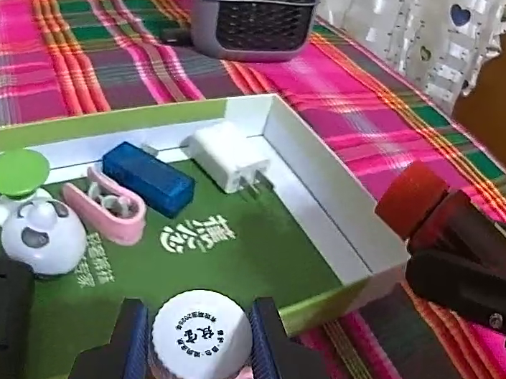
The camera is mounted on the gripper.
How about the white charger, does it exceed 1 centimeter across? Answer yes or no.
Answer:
yes
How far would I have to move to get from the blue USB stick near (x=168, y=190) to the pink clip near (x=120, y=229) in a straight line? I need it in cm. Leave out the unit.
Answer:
3.6
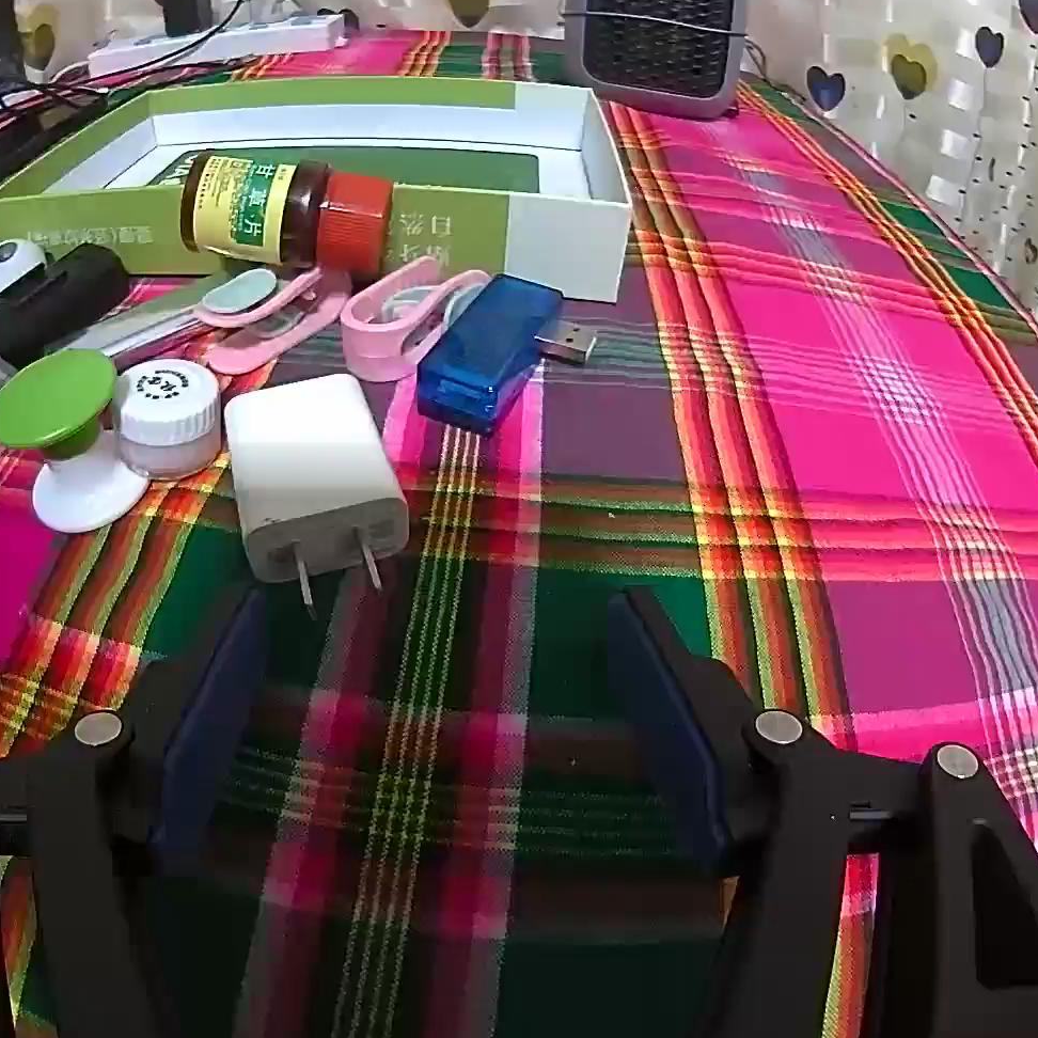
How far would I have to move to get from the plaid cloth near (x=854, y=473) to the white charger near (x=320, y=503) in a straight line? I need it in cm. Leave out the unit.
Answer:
13.9
